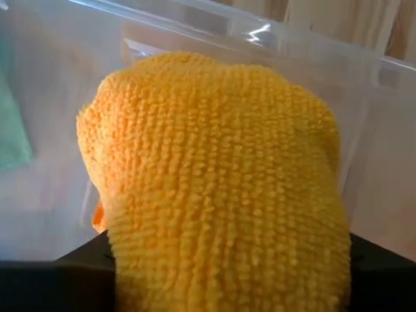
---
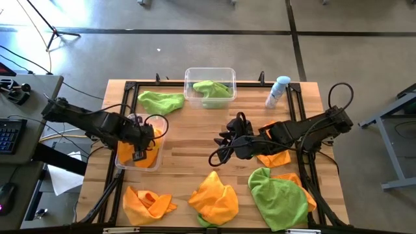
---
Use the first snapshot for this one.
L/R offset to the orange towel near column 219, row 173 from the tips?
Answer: Left by 0.5 cm.
